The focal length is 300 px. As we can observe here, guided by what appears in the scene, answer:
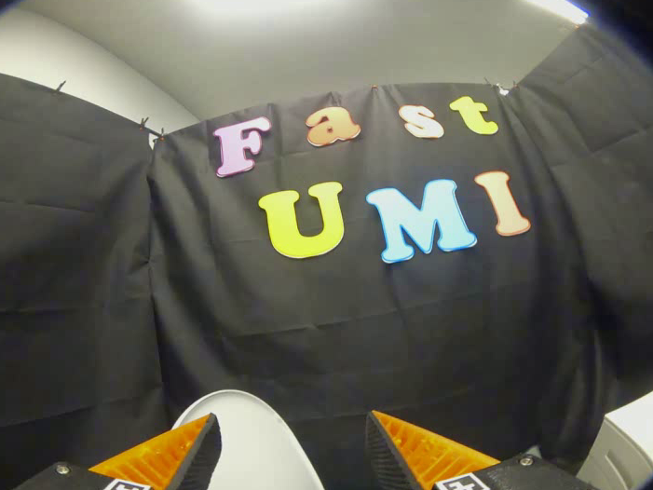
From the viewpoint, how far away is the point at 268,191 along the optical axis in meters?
1.211

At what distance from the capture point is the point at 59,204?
27.59 inches

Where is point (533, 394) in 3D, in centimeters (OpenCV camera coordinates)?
(85.8, 62.7, 87.2)

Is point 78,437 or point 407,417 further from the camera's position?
point 407,417

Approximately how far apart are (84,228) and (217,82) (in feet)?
7.138

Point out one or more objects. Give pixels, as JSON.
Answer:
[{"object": "white toilet lid", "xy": [251, 483]}]

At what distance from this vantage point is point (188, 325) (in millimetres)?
973

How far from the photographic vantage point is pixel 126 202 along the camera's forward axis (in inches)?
40.40

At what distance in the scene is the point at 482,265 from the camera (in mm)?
1022

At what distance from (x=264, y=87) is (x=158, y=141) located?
59.31 inches

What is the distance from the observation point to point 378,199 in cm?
114.3

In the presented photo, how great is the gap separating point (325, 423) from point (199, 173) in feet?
4.157

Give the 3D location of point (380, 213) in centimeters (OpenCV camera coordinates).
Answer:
(20.1, -13.6, 112.3)

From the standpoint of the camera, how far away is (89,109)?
3.029 feet

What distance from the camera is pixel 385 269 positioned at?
105.2cm

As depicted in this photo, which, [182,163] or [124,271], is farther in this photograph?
[182,163]

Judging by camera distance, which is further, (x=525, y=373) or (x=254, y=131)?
(x=254, y=131)

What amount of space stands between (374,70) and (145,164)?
6.472ft
